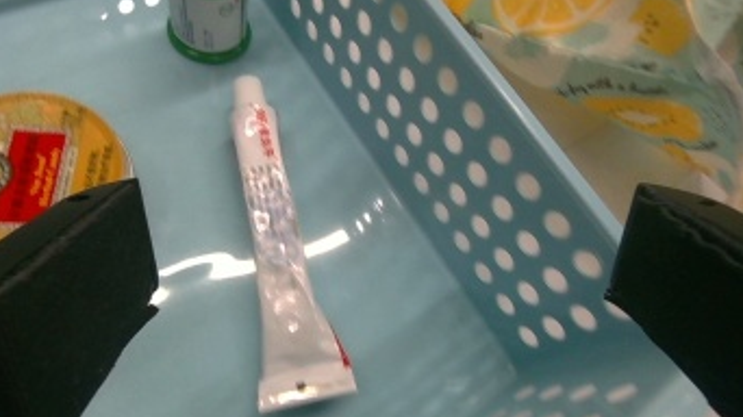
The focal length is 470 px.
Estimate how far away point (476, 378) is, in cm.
19.1
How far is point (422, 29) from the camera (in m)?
0.160
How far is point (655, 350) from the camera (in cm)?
12.4
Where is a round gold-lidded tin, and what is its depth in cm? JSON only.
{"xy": [7, 166], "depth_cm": 16.5}
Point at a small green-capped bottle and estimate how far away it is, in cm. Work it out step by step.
Position in the image: (209, 16)
Edges: (168, 21), (246, 21)
Apparent size = 246 − 168 = 78 px
Real size ≈ 3.5 cm
Depth = focal length × real size ÷ apparent size = 470 × 3.5 ÷ 78 = 21.1 cm
